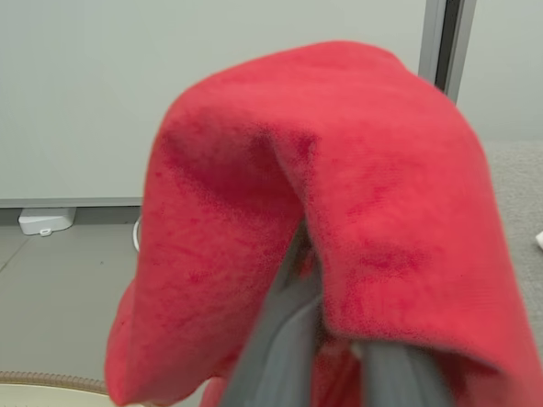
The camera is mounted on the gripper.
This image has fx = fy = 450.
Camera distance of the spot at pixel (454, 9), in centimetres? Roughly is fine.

Depth: 63 centimetres.

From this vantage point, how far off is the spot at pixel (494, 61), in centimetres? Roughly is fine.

67 centimetres from the camera.

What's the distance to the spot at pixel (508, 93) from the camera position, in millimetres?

Depth: 694 millimetres.

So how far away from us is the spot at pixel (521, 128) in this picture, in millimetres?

About 728 millimetres from the camera.

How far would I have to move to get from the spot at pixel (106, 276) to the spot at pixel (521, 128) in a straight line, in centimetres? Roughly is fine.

Close to 78 centimetres.

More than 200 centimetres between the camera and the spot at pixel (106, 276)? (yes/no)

no

